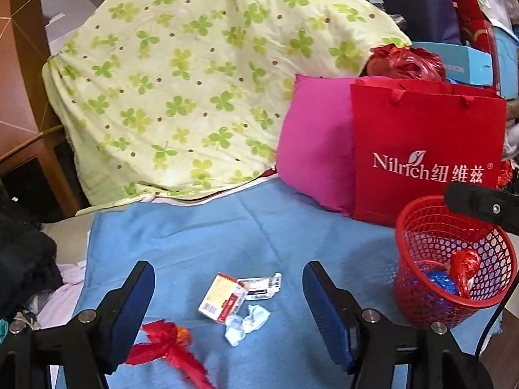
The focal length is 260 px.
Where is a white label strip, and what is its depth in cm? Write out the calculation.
Pixel: (263, 283)
Opposite edges: (246, 290), (281, 284)
Size in pixels = √((281 − 246)² + (290 − 284)²) = 36 px
True size ≈ 6.5 cm
Distance from the camera = focal length × true size ÷ size in pixels = 260 × 6.5 ÷ 36 = 46.9 cm
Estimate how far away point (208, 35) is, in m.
0.96
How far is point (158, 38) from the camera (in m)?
0.93
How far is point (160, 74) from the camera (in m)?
0.99
